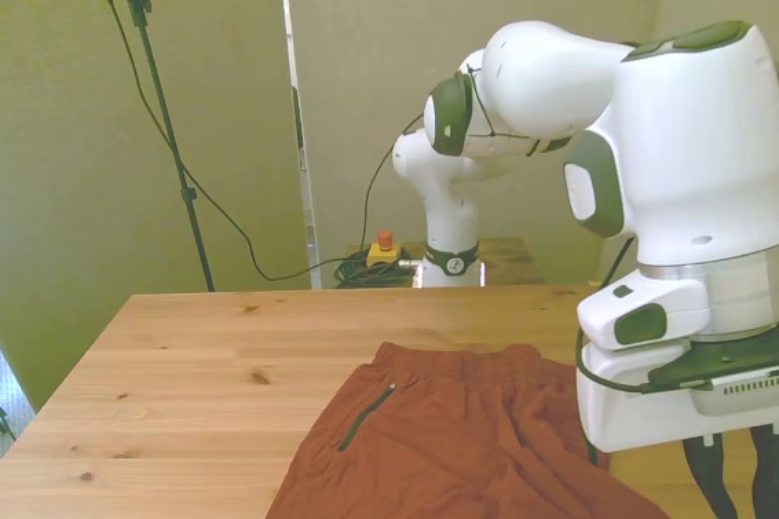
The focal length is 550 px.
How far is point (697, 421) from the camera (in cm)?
36.5
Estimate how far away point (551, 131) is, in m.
0.584
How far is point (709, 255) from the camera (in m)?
0.317
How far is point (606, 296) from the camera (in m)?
0.381
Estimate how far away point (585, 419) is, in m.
0.378
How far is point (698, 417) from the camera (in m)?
0.364
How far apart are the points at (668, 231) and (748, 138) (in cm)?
6.2
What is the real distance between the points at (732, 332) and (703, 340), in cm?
2.1
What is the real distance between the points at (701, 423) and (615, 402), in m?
0.056
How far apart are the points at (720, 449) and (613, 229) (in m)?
0.169
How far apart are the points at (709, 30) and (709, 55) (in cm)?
1.9
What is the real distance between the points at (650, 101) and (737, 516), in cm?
29.0
